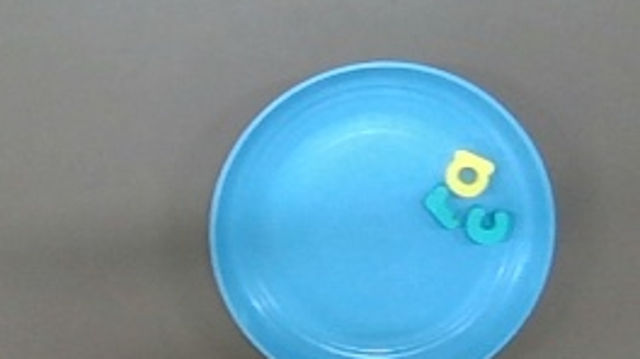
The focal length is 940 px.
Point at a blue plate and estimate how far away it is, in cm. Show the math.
Position in the image: (384, 200)
Endpoints: (212, 230), (553, 230)
Span in pixels = 553 - 212 = 341 px
True span ≈ 19.7 cm
Distance = focal length × true span / span in pixels = 940 × 19.7 / 341 = 54.3 cm
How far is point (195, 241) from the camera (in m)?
0.57
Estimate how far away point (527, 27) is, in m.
0.54
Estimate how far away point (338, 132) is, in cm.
54.7
